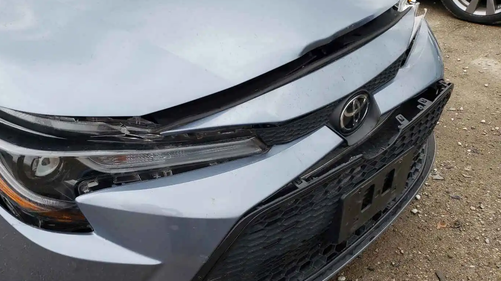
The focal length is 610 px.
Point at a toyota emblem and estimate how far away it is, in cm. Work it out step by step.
Pixel: (354, 113)
Opposite edges: (343, 133), (365, 93)
Span in the image = √((365 - 343)² + (133 - 93)²) = 46 px
Physical span ≈ 10.7 cm
Depth = focal length × physical span / span in the image = 610 × 10.7 / 46 = 141.9 cm
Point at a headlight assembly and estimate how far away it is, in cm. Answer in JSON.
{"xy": [74, 154], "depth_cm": 125.9}
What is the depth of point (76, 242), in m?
1.279
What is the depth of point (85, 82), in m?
1.269
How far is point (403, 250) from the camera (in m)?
1.972
